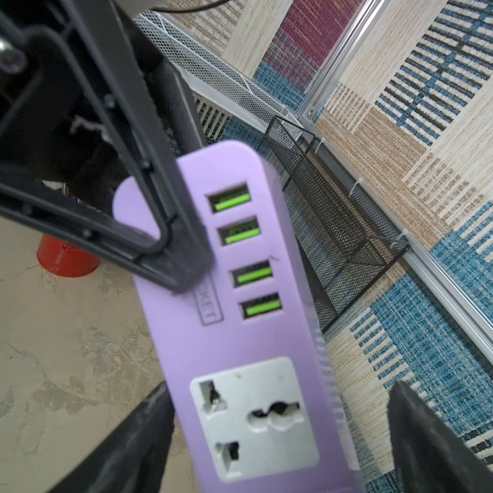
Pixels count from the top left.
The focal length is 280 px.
For a straight-on approach to the white socket at (254, 443), shift the end effector 1 cm left and 0 cm down.
